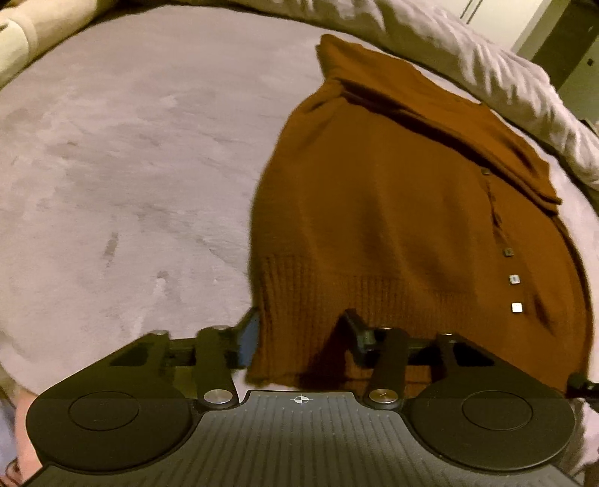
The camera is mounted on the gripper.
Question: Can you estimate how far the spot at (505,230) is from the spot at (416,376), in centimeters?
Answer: 18.8 cm.

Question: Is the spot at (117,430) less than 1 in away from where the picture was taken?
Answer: No.

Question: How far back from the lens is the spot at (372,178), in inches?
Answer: 8.2 in.

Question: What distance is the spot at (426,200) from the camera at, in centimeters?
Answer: 21.3 cm.

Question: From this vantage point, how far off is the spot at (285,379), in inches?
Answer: 5.3 in.

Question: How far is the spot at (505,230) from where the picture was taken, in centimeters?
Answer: 22.8 cm.

